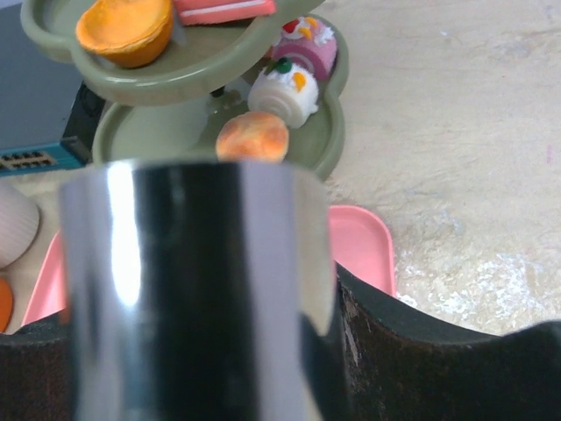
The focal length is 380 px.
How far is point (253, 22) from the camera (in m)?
0.24
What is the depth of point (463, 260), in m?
0.27
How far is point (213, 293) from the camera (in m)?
0.07
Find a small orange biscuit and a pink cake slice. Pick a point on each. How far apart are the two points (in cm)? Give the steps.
Small orange biscuit: at (253, 136), depth ≈ 31.8 cm
Pink cake slice: at (307, 44), depth ≈ 33.2 cm
Gap across the image ≈ 9.7 cm
Depth gap = 33.2 − 31.8 = 1.4 cm
Total distance = √(gap across the image² + depth gap²) = √(9.7² + 1.4²) = 9.8 cm
